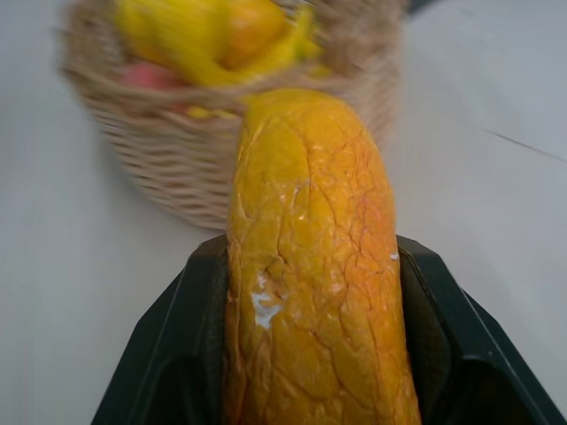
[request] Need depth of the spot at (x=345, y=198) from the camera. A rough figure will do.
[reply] ~7 centimetres
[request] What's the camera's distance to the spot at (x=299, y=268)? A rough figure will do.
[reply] ~6 centimetres
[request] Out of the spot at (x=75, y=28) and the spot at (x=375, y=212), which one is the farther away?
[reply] The spot at (x=75, y=28)
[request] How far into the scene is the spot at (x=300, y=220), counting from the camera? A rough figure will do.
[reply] ~7 centimetres
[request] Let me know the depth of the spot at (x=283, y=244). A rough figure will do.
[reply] ~7 centimetres
